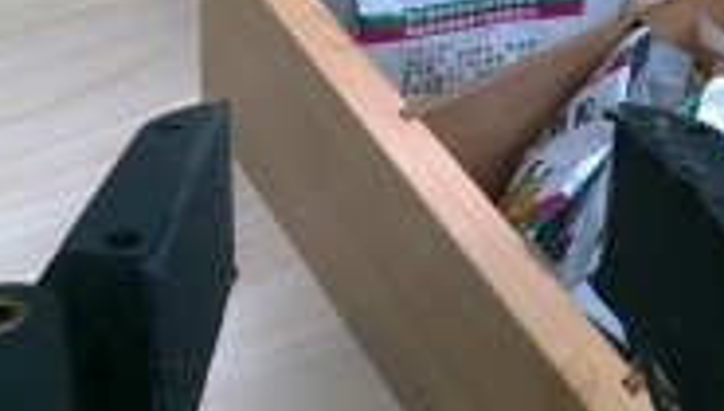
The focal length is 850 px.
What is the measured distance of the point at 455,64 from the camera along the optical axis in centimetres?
20.4

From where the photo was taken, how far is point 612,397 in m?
0.15

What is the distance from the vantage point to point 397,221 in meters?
0.18

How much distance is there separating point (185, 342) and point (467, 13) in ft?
0.45

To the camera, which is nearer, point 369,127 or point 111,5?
point 369,127

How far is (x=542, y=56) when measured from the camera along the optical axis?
0.650 feet

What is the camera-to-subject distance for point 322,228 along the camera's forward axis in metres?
0.22

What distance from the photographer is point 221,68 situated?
0.785 ft

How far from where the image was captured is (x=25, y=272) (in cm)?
23.1

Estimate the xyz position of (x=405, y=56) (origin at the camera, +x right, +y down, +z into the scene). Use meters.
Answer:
(0.010, -0.035, 0.198)

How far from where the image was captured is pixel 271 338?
0.23 metres

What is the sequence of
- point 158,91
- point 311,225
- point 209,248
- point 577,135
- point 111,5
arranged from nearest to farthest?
point 209,248
point 577,135
point 311,225
point 158,91
point 111,5

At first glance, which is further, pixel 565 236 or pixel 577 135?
pixel 577 135

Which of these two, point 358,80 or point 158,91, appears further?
point 158,91

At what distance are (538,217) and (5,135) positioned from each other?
16.6 cm

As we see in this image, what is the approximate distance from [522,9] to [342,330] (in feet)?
0.32

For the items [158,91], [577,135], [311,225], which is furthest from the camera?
[158,91]

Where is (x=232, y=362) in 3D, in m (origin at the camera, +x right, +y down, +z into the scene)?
(-0.034, 0.040, 0.225)

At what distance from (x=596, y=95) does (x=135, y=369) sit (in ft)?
0.49

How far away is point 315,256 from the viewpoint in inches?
9.26

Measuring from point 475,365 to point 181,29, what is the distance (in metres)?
0.17

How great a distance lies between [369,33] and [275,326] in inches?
3.38

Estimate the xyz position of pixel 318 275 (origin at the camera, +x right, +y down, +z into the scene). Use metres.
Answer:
(-0.012, 0.019, 0.239)
